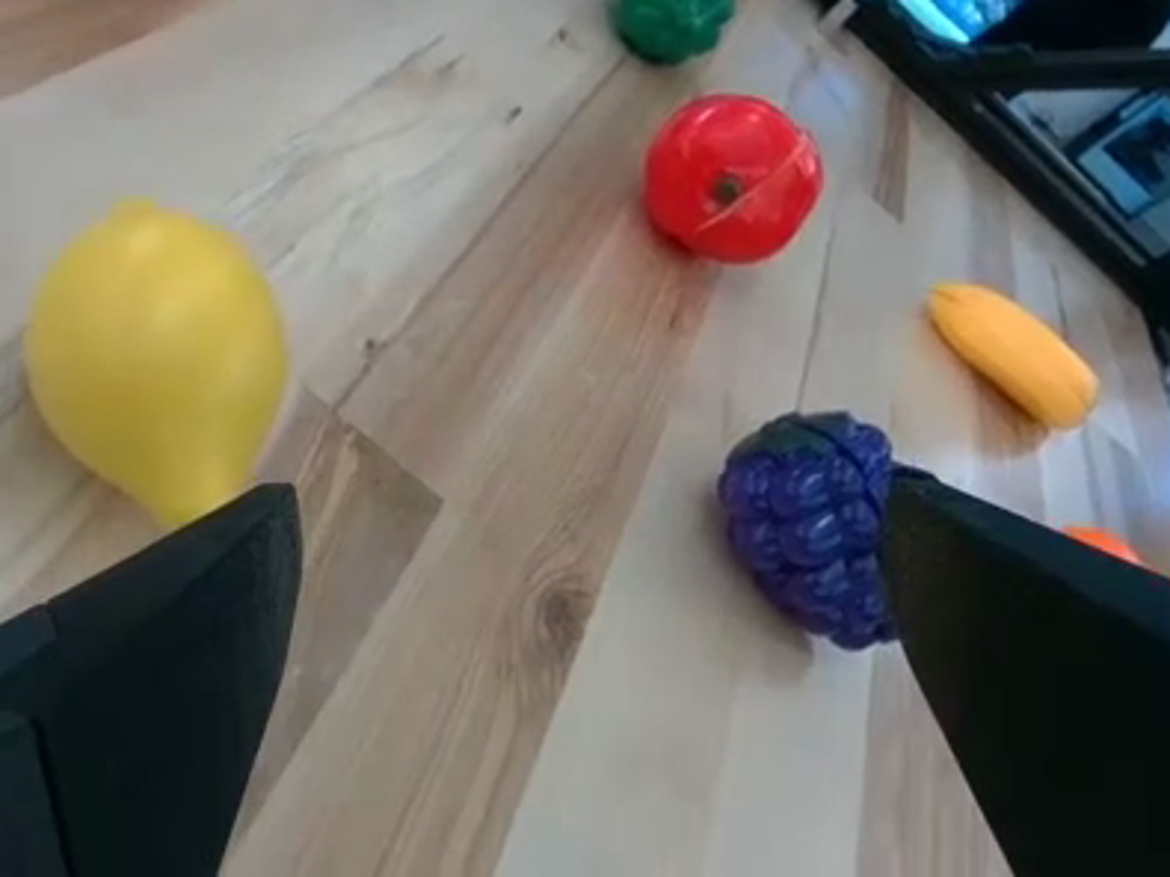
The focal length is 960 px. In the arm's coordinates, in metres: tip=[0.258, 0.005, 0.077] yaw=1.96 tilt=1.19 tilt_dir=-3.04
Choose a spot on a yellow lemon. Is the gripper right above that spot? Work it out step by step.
Yellow lemon: at (152, 339)
Going straight down, the gripper lands at: (252, 754)
Gap right in the image: about -0.043 m
Gap up in the image: about 0.043 m
Image right, in the arm's axes = (cos(yaw), sin(yaw)) = (cos(1.96), sin(1.96)) = (-0.379, 0.925)
Image up, in the arm's axes = (-sin(yaw), cos(yaw)) = (-0.925, -0.379)
Move = gap right * image right + gap up * image up = -0.043 * (-0.379, 0.925) + 0.043 * (-0.925, -0.379) = (-0.023, -0.056) m
Target = tip + move = (0.258, 0.005) + (-0.023, -0.056) = (0.235, -0.051) m
Distance to move = sqrt((-0.023)^2 + (-0.056)^2) = 0.061 m
Lined up (within 0.02 m)? 0.061 >= 0.02, so no
